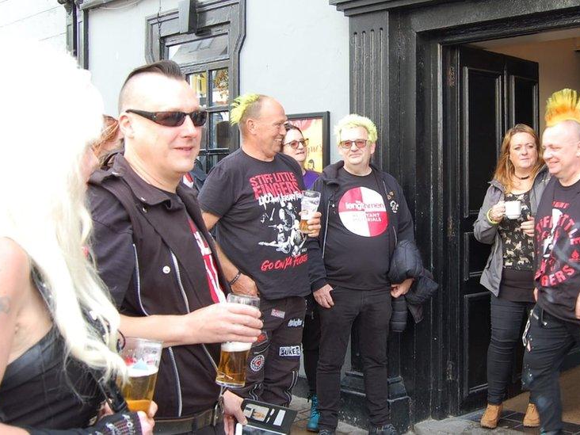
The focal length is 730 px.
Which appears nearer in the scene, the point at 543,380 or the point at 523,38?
the point at 543,380

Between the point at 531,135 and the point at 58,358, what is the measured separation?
4.29 m

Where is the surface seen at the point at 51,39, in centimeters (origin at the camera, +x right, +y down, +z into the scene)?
(-270, -202, 814)

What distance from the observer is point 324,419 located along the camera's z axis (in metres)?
4.87

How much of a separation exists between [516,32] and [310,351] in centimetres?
254

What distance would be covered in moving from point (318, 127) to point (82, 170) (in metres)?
4.07

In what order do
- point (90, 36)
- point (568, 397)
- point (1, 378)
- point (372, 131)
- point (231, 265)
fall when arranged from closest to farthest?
point (1, 378), point (231, 265), point (372, 131), point (568, 397), point (90, 36)

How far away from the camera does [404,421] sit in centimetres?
504

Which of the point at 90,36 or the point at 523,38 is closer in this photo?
the point at 523,38

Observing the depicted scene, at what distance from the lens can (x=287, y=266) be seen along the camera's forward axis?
4.41 meters

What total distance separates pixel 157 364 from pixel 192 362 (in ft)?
1.36

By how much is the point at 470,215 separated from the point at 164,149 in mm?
3486

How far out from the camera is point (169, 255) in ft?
7.16

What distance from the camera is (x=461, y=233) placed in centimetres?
529

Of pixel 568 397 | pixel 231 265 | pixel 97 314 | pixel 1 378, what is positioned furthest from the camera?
pixel 568 397

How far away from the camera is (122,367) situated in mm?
1514

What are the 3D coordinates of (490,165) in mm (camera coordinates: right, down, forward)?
(1493, -384, 5519)

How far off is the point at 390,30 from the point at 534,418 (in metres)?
2.83

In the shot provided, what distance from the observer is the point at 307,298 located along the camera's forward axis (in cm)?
494

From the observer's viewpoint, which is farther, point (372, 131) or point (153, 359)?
point (372, 131)

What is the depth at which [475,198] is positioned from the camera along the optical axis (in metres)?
5.41

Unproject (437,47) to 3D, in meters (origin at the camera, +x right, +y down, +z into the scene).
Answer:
(1.01, -1.16, 5.04)

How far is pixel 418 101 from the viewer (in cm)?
500
